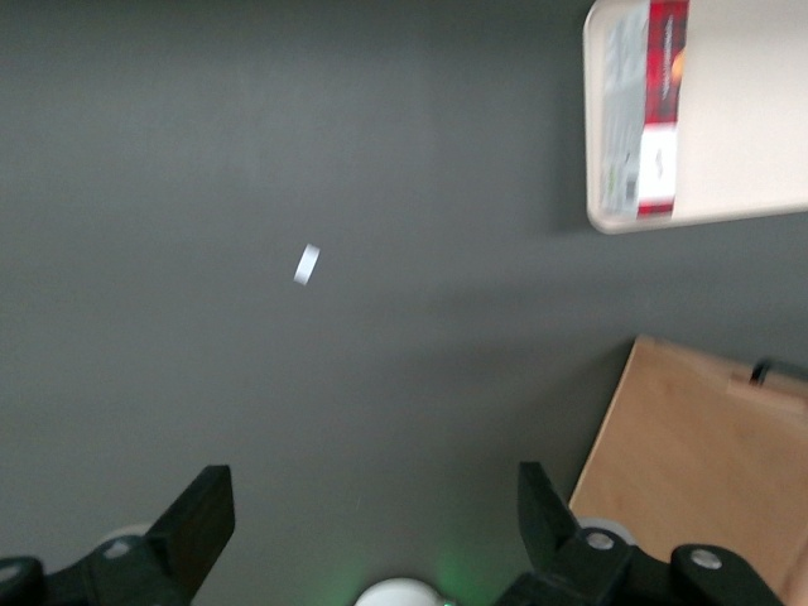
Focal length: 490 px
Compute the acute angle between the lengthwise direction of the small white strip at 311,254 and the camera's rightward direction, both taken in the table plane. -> roughly 65°
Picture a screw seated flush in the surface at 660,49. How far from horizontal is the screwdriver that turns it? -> roughly 87°
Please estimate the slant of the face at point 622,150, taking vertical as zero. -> roughly 1°
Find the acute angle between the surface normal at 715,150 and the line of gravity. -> roughly 0°
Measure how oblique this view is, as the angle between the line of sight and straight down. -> roughly 15°
